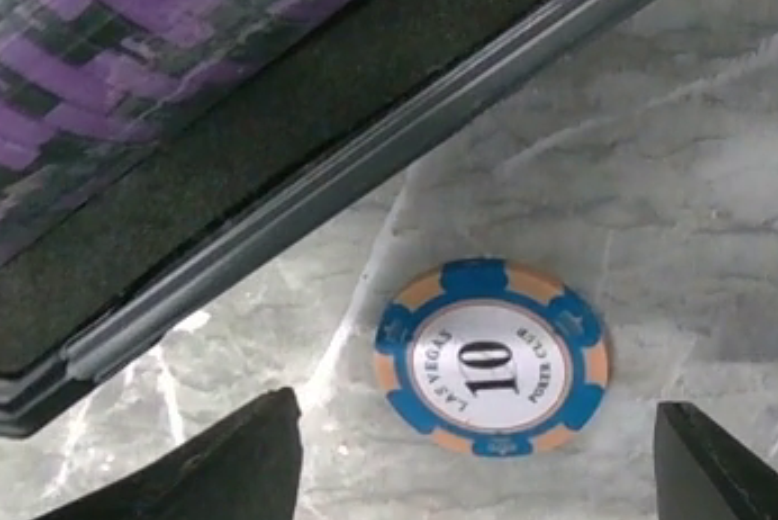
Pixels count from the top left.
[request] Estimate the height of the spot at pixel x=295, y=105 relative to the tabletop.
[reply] Its height is 5.1 cm.
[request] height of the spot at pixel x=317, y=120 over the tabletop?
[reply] It's 5.0 cm up.
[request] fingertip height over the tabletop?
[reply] The tips are 2.0 cm up.
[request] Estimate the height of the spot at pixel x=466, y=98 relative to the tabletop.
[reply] Its height is 5.3 cm.
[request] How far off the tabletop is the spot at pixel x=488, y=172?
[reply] Its height is 0.0 cm.
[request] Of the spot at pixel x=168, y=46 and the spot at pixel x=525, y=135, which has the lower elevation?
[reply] The spot at pixel x=525, y=135 is lower.
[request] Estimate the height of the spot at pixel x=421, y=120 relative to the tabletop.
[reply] Its height is 5.3 cm.
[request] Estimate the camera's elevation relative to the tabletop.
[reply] The camera is at 13.4 cm.
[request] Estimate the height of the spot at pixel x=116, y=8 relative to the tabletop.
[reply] Its height is 6.7 cm.
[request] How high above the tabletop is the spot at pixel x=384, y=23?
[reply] Its height is 5.1 cm.
